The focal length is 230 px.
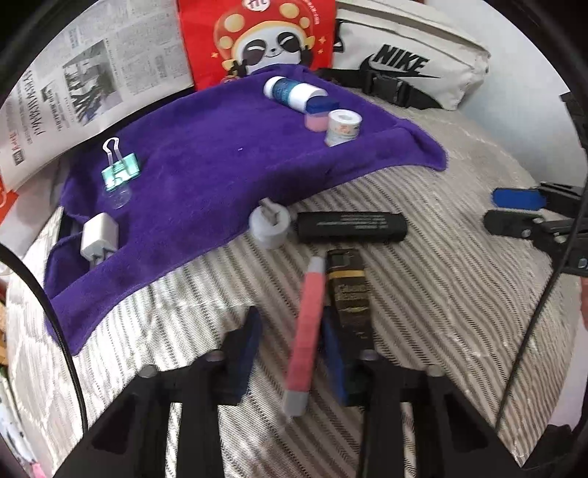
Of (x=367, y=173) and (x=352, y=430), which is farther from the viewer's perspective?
(x=367, y=173)

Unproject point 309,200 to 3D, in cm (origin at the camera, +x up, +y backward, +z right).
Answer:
(4.1, -16.6, 1.5)

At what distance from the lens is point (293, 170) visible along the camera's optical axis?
134 mm

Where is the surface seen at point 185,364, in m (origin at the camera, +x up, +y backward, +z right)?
(-0.066, -0.114, -0.063)

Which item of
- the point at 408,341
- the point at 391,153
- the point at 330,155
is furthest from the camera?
the point at 391,153

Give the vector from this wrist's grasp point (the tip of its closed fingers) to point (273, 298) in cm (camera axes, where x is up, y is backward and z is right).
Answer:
(0.9, -0.3, -1.0)

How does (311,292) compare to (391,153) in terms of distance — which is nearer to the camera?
(311,292)

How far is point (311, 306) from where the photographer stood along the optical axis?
11.8cm

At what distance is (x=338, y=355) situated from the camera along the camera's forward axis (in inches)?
3.19

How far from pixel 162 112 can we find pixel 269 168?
0.202 meters

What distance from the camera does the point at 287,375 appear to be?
0.101 metres

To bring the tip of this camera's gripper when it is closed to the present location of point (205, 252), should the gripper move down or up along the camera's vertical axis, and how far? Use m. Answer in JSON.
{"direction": "up", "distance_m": 0.036}

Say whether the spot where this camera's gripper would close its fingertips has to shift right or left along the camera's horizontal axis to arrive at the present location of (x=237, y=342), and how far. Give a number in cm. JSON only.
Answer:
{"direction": "left", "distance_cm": 2.2}

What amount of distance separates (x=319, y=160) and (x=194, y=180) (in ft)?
0.356

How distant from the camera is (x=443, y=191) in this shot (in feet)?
0.575

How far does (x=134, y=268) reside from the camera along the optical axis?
11.4 cm

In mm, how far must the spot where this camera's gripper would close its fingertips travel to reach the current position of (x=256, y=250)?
47

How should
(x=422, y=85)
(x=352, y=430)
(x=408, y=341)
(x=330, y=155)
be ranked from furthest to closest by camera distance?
(x=422, y=85)
(x=330, y=155)
(x=408, y=341)
(x=352, y=430)

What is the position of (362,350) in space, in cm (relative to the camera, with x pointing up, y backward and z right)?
(-3.8, -8.0, 2.9)

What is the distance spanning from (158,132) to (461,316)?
1.158 ft

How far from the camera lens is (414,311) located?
0.126 metres

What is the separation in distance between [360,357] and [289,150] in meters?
0.178

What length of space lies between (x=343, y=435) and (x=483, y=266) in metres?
0.166

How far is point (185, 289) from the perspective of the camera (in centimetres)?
13.5

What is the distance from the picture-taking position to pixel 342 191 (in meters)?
0.172

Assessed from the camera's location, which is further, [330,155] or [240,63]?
[240,63]

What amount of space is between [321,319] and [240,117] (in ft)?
0.771
